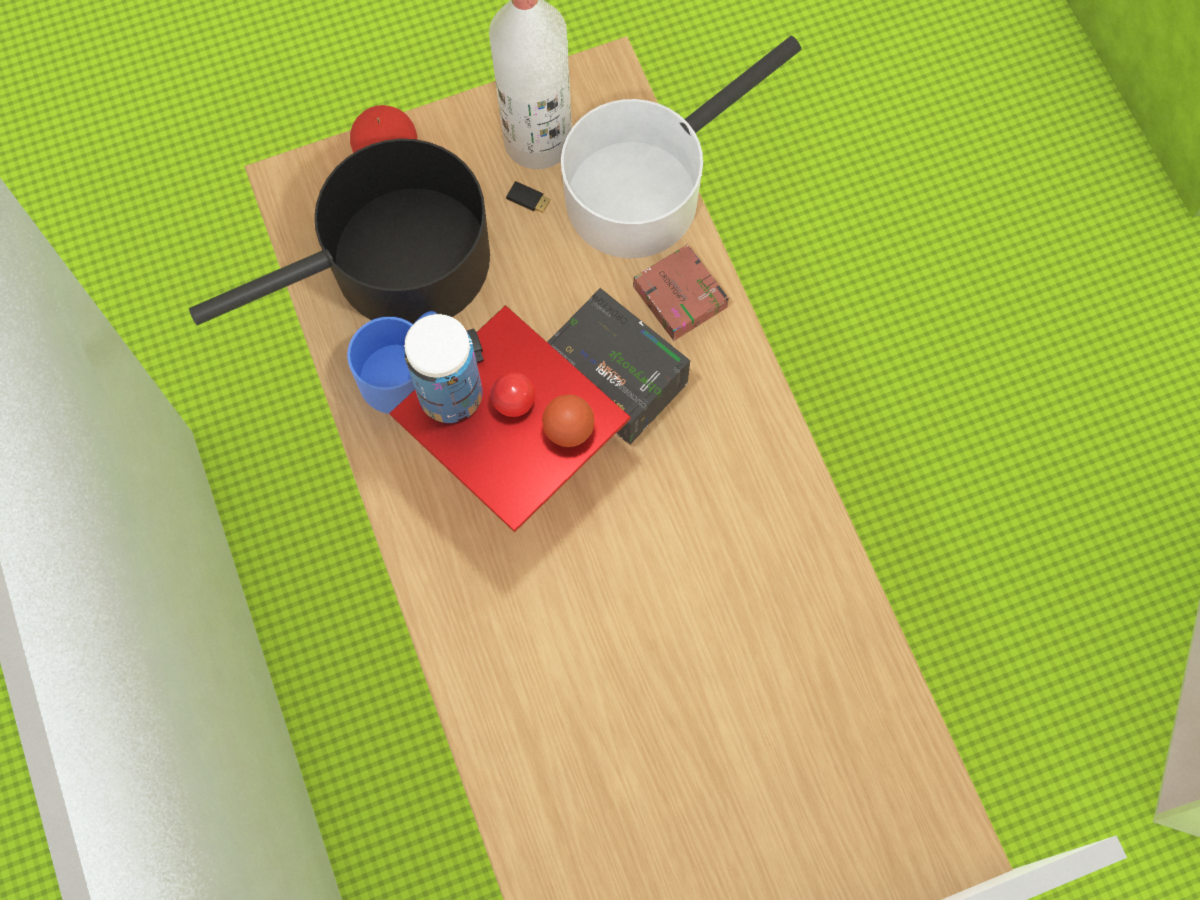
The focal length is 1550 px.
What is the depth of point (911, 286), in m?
2.724
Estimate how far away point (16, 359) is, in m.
1.573
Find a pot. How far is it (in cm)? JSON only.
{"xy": [389, 236], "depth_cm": 193.2}
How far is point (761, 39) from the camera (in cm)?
289.6
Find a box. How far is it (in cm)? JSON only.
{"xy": [623, 360], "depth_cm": 179.7}
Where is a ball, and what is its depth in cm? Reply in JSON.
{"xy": [568, 420], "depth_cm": 165.8}
